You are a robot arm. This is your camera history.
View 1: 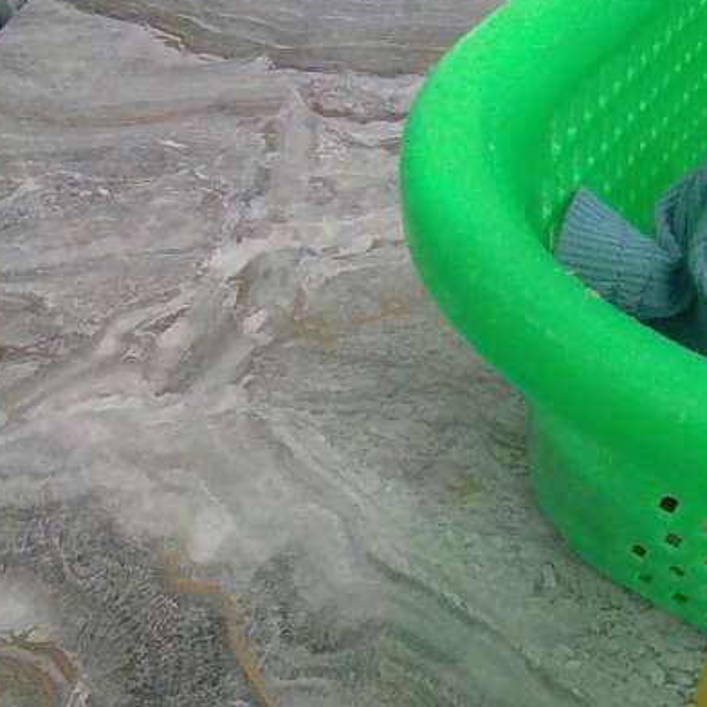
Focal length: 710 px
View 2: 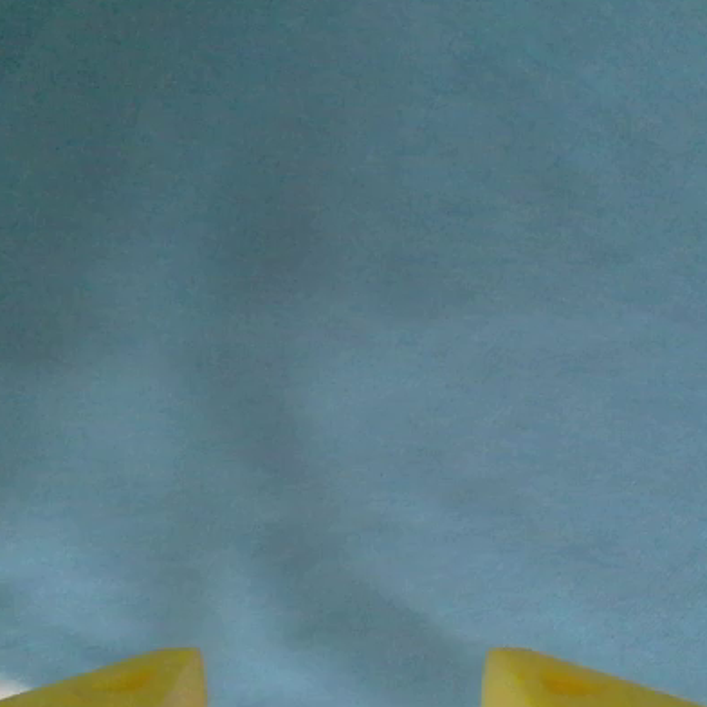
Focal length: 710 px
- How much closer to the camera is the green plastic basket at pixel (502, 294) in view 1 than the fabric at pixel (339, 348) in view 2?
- 45 millimeters
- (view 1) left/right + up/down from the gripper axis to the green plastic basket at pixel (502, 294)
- 22 millimeters to the right / 46 millimeters up
